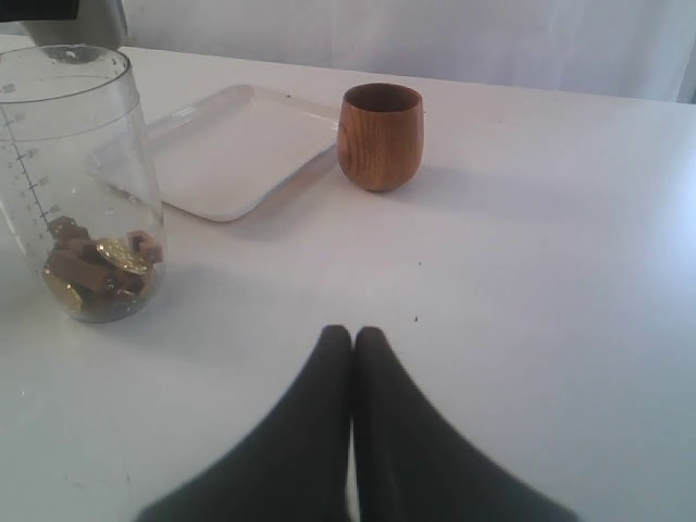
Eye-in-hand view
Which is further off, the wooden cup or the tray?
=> The tray.
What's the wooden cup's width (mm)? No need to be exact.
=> 73 millimetres.
